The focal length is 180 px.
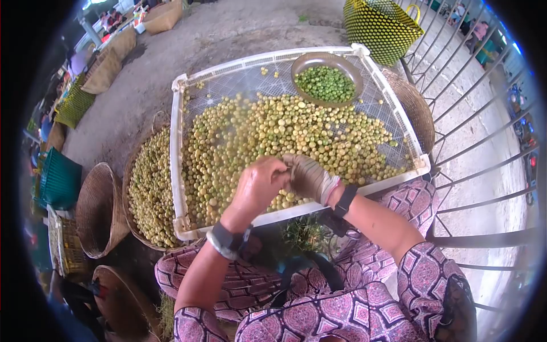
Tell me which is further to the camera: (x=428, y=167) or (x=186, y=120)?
(x=186, y=120)

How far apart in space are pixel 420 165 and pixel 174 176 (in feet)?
2.597

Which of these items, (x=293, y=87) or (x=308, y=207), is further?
(x=293, y=87)

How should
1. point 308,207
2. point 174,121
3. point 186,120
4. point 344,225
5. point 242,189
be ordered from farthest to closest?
point 186,120 > point 174,121 > point 308,207 > point 344,225 > point 242,189

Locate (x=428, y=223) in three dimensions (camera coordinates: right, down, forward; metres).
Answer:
(0.349, 0.105, 0.308)

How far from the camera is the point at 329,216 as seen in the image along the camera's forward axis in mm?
337

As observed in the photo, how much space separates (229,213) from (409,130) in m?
0.616

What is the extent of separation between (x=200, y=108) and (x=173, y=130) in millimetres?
127

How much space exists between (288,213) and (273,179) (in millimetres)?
133

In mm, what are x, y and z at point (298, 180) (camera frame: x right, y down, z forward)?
(29, 0, 371)

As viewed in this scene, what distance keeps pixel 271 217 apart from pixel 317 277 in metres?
0.182

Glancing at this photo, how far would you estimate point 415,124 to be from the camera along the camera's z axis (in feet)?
2.524

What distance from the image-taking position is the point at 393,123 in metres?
0.526

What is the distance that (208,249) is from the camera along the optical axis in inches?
10.02

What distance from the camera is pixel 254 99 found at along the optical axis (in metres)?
0.525

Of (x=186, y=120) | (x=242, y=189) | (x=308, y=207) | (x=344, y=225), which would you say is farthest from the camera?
(x=186, y=120)

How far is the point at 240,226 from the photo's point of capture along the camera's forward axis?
27.3cm

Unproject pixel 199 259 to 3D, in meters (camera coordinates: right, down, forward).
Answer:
(-0.145, 0.134, 0.248)

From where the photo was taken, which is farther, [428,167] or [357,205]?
[428,167]

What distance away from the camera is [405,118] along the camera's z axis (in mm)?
493

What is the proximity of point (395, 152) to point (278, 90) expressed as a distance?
0.450 meters

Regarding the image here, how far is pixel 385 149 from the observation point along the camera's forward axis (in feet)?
1.654

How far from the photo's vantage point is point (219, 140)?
0.507m
